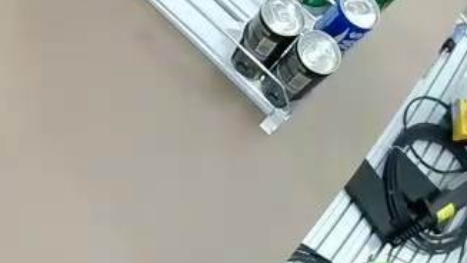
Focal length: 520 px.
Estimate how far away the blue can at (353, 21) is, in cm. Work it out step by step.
Physical size ≈ 4.6 cm
Edge pixels: (335, 5), (366, 33)
Apparent size = √((366 − 335)² + (33 − 5)²) = 42 px
Depth = focal length × physical size ÷ apparent size = 520 × 4.6 ÷ 42 = 57.0 cm
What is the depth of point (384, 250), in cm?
78.2
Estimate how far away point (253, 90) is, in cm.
63.8
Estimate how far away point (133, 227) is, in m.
0.567
